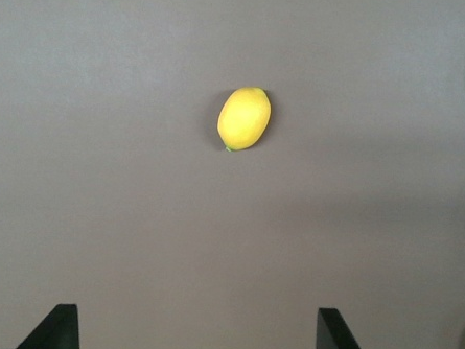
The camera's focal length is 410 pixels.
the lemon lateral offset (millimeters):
right: 40
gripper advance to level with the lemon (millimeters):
366
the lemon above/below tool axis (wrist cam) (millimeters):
up: 113
